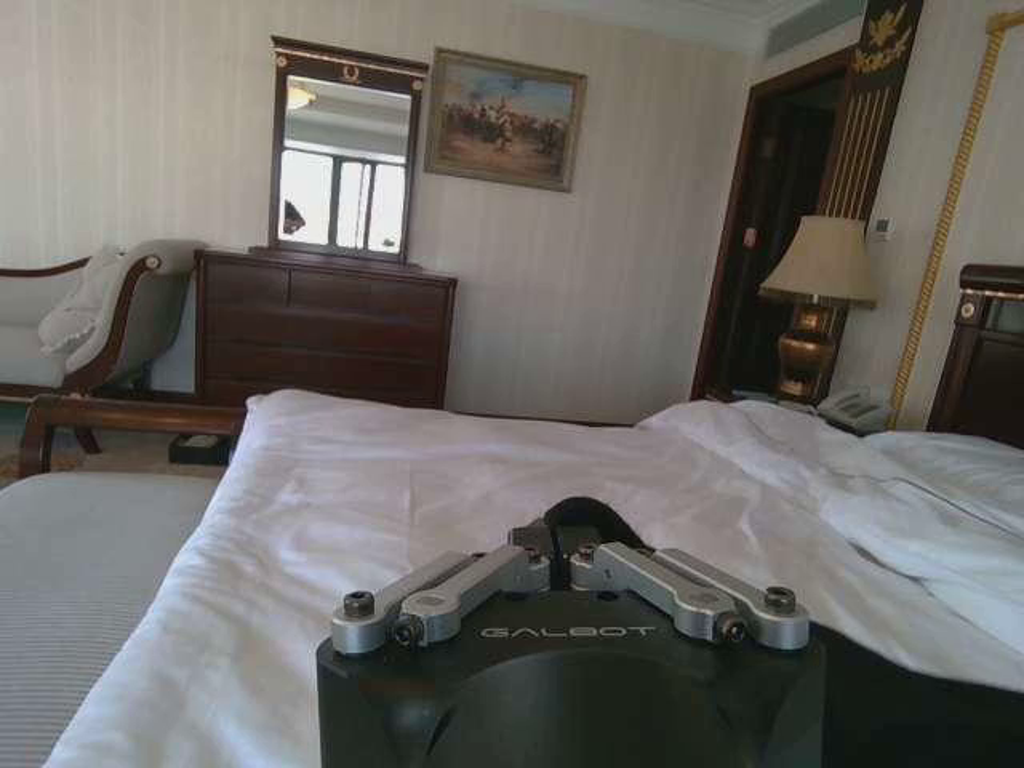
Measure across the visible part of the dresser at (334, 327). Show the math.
Physical size ≈ 114.2 cm
Endpoints: (198, 325), (451, 329)
Apparent size = √((451 − 198)² + (329 − 325)²) = 253 px
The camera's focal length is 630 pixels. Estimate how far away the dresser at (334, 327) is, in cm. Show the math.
Distance from the camera = focal length × physical size ÷ apparent size = 630 × 114.2 ÷ 253 = 284.4 cm
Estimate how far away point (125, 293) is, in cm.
250.0
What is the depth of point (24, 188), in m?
2.979
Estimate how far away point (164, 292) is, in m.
2.786
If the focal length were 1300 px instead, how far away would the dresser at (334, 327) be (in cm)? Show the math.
Distance from the camera = focal length × physical size ÷ apparent size = 1300 × 114.2 ÷ 253 = 586.8 cm
